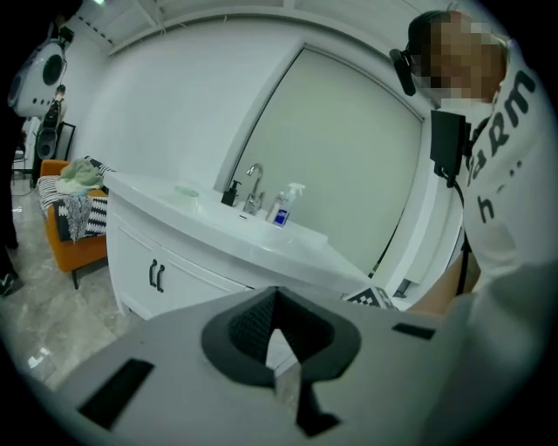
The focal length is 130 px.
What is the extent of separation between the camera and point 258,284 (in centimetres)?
34.9

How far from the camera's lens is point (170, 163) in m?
0.716

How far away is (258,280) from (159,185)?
64.5 centimetres

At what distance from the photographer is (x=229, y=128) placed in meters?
0.698

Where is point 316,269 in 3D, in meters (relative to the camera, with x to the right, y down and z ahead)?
(0.093, 0.112, 0.303)

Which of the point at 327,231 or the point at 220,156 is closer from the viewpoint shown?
the point at 220,156

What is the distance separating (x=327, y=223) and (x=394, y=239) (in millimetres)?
775

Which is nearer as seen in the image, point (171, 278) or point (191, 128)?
point (171, 278)

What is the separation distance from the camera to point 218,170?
744 mm

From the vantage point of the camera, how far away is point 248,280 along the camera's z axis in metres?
0.346

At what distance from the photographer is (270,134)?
34.84 inches

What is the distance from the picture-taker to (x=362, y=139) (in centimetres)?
89.7

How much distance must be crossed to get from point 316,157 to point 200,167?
82.9 centimetres

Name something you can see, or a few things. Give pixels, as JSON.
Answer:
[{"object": "faucet", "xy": [253, 186]}]

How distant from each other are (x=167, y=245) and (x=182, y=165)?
67.7 centimetres

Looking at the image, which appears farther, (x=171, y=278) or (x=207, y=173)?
(x=207, y=173)

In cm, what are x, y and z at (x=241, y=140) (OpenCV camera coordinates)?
(-25.9, -58.4, 81.6)

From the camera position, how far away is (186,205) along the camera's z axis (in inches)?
20.99
